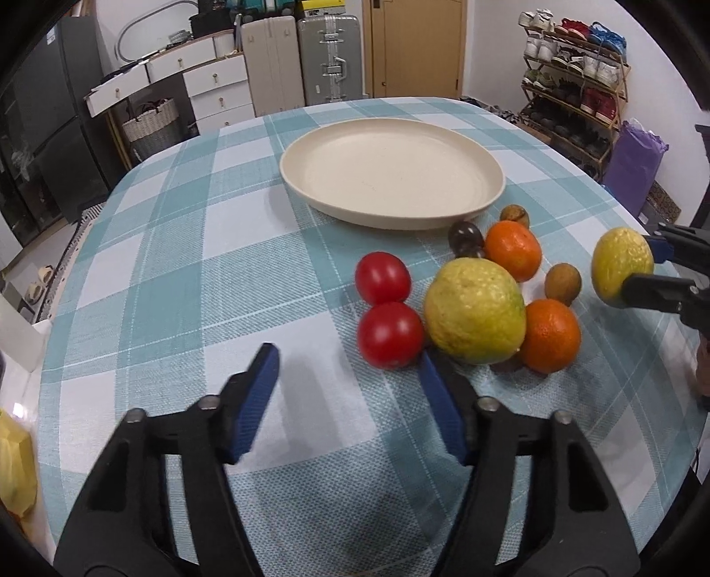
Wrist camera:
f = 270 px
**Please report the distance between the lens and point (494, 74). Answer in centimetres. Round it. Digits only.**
158

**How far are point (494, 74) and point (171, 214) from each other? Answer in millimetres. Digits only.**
2575

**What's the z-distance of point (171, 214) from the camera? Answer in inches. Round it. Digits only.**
10

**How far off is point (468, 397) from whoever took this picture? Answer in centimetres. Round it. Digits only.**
8

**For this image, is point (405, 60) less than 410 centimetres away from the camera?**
yes

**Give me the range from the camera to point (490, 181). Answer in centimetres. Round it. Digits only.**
22

